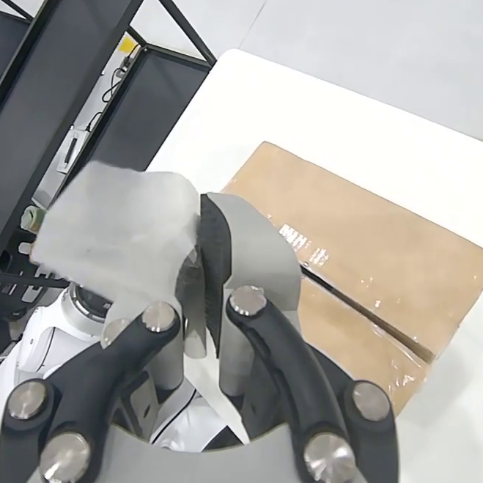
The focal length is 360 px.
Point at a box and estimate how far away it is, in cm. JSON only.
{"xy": [409, 273], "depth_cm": 36.1}
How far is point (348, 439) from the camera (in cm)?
6.3
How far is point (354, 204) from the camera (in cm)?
41.1
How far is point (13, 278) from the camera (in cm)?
88.5
